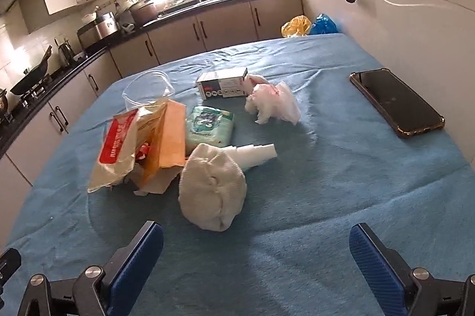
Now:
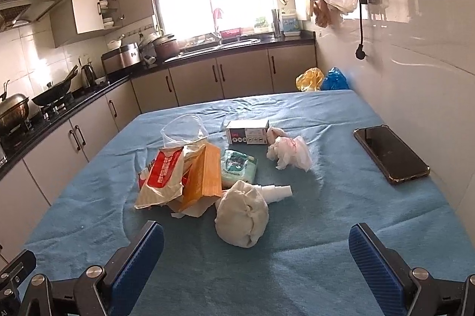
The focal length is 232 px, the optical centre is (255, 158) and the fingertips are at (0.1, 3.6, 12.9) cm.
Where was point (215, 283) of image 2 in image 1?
[182, 281]
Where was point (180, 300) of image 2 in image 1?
[145, 302]
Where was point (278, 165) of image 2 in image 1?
[258, 119]
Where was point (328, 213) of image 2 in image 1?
[324, 178]
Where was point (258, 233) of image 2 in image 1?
[231, 212]
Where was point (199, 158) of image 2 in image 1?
[161, 120]
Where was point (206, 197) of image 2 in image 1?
[165, 169]
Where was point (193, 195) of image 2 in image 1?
[151, 168]
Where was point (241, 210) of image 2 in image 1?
[204, 184]
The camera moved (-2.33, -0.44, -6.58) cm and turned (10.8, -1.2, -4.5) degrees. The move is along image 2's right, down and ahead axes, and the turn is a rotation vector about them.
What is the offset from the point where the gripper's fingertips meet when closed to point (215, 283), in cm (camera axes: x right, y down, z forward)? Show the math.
In image 1: (182, 281)
Lens distortion: large, but it has little effect on this depth
With the camera's turn undone = (182, 281) rotated by (-10.8, 1.2, 4.5) degrees = (166, 336)
Shift in y = 336 - 283 = 53 px
Pixels from centre = 336 - 158 = 178 px
Depth = (focal length * move down - pixels from centre * move ahead) / shift = (232 * (-0.44) - 178 * (-6.58)) / 53 = (-102.08 - (-1171.24)) / 53 = 1069.16 / 53 = 20.2 cm
Right of the camera ≈ -3.9 cm
Down from the camera ≈ 12.5 cm
From the fingertips = (right, down, depth) - fingertips = (-3.9, 12.5, 20.2) - (0.1, 3.6, 12.9) = (-4.0, 8.9, 7.3) cm
Between the fingers? no
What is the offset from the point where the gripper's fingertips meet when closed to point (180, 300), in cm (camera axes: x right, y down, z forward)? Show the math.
In image 1: (145, 302)
Lens distortion: too large to triangulate
Estimated depth ≈ 19.3 cm
Right of the camera ≈ -7.5 cm
Down from the camera ≈ 14.4 cm
From the fingertips = (right, down, depth) - fingertips = (-7.5, 14.4, 19.3) - (0.1, 3.6, 12.9) = (-7.6, 10.8, 6.4) cm
Between the fingers? no
